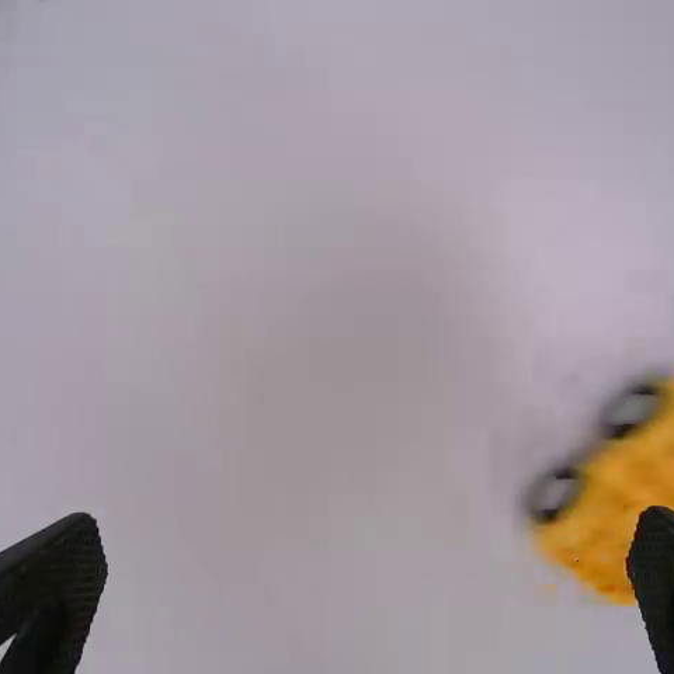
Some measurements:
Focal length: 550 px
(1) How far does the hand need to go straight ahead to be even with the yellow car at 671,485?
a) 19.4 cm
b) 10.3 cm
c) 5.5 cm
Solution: b
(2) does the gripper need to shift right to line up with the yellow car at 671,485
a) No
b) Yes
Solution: b
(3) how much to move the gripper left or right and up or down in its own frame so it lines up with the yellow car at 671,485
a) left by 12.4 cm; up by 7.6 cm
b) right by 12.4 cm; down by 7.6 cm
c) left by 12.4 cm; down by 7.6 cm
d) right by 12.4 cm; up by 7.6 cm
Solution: b
